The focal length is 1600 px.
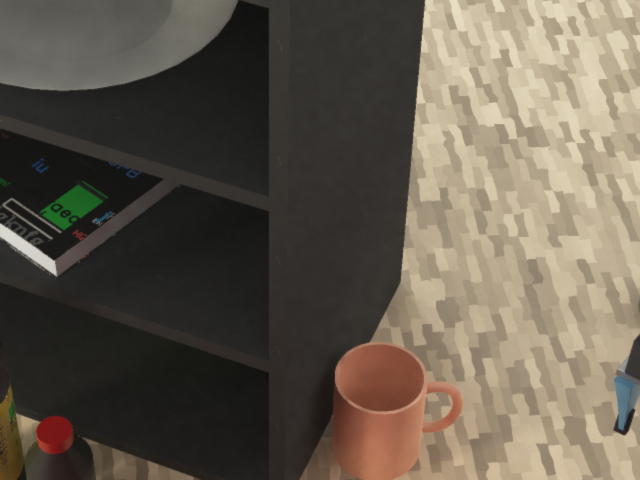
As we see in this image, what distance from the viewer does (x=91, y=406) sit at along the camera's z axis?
59.83 inches

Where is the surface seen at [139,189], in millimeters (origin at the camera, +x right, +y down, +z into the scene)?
(-160, -45, 1420)

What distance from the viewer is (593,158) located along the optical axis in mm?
1797

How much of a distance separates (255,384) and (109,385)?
0.140 metres

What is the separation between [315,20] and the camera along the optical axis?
3.642 ft

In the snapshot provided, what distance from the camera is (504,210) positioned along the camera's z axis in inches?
68.37

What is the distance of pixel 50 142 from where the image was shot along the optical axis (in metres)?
1.238

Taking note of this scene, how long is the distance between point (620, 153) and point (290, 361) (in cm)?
63.3

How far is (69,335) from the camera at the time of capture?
1580 millimetres

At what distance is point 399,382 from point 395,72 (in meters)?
0.304

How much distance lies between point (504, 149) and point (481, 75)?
0.129 meters

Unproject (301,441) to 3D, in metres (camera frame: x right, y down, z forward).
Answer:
(-0.017, 0.182, 1.446)

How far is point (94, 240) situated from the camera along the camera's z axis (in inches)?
54.91

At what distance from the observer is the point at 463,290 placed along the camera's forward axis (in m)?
1.654

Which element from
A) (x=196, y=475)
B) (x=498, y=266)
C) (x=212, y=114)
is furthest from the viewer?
(x=498, y=266)

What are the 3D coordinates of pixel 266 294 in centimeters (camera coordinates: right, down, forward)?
(-4.6, 4.7, 136.9)

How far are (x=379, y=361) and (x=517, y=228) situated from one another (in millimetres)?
307

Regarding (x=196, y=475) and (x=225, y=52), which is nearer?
(x=225, y=52)

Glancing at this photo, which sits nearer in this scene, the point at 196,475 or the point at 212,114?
the point at 212,114

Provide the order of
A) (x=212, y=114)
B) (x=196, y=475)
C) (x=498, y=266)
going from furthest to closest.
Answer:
(x=498, y=266), (x=196, y=475), (x=212, y=114)

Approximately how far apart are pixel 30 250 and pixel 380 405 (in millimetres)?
373

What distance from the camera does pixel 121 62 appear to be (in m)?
1.271
